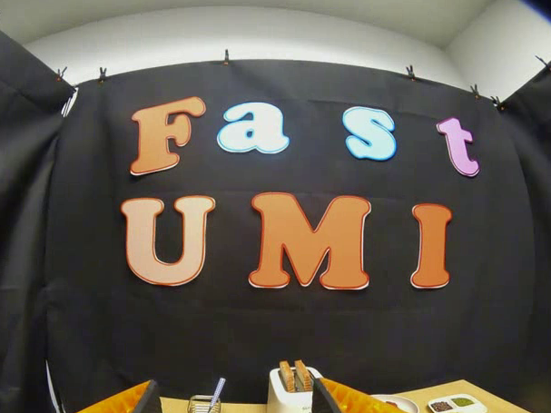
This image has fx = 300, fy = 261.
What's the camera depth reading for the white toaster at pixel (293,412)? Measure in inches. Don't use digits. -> Sixteen inches.
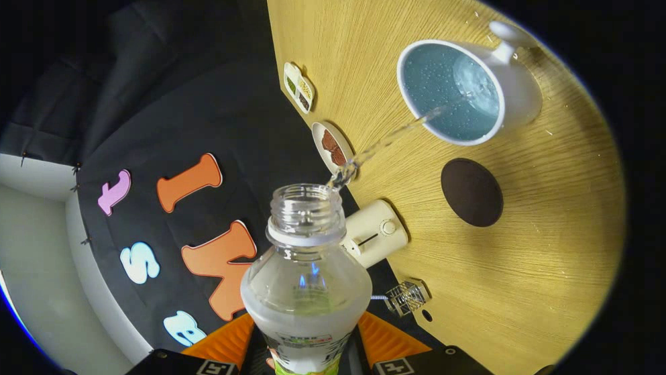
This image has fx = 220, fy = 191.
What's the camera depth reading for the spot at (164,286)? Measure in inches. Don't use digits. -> Twenty-three inches.
